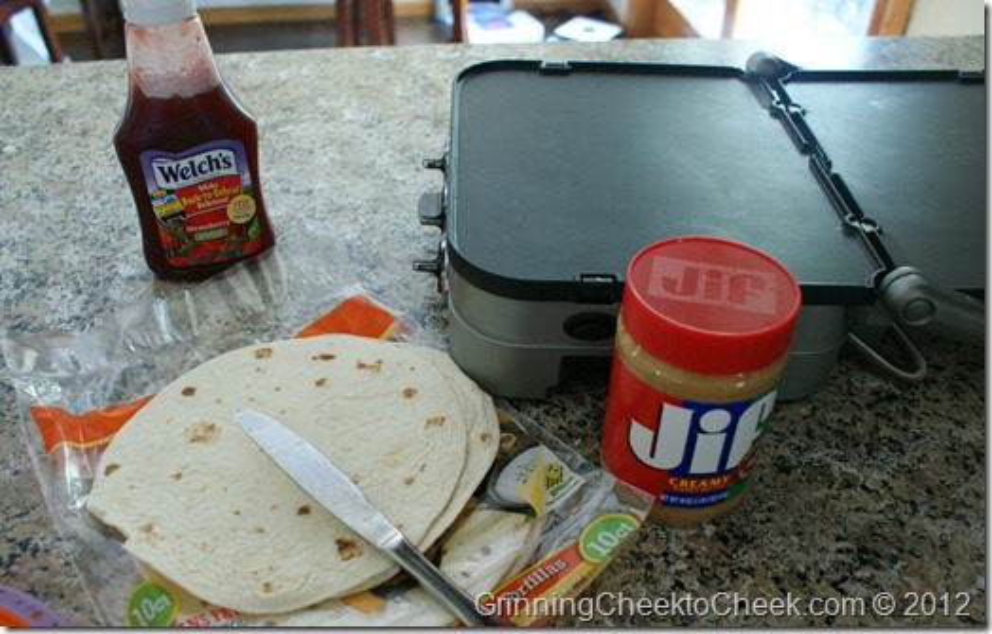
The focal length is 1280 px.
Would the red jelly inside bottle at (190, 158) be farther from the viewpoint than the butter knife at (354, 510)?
Yes
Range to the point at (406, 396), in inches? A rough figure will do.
28
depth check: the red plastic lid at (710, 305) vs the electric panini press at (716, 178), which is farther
electric panini press
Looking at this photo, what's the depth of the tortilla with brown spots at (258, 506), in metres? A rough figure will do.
0.65
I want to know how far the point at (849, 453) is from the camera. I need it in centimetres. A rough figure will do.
71
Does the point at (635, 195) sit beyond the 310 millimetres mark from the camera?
Yes
